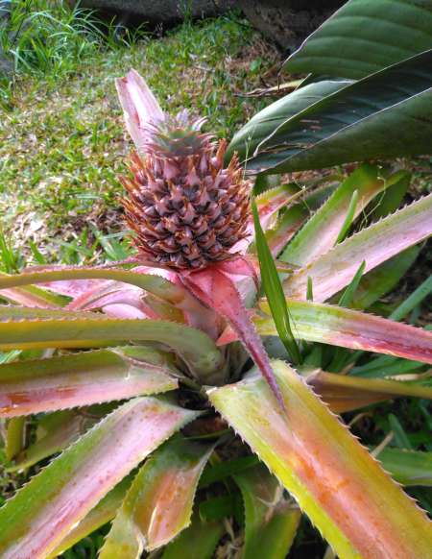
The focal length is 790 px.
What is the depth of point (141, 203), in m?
0.581
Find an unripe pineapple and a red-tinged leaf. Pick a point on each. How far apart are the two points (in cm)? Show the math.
Unripe pineapple: at (180, 186), depth: about 56.5 cm
Red-tinged leaf: at (232, 313), depth: about 55.7 cm
Difference across the image: about 9.8 cm
Depth difference = 56.5 - 55.7 = 0.8 cm
Distance = sqrt(difference across the image^2 + depth difference^2) = sqrt(9.8^2 + 0.8^2) = 9.8 cm
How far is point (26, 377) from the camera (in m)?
0.579
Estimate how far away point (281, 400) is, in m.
0.523
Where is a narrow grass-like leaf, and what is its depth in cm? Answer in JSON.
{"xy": [275, 290], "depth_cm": 55.3}
